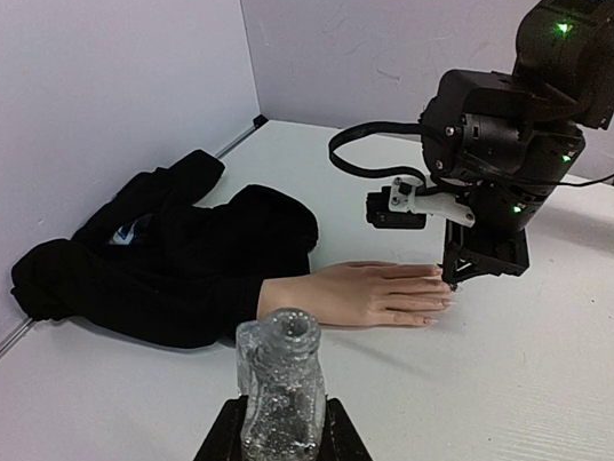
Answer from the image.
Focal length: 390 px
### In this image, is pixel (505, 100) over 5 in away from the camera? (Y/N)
Y

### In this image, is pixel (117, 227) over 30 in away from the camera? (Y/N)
N

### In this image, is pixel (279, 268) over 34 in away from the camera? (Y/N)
N

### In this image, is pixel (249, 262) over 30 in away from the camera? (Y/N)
N

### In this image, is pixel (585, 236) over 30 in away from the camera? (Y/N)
N

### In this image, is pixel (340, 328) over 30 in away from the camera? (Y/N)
N

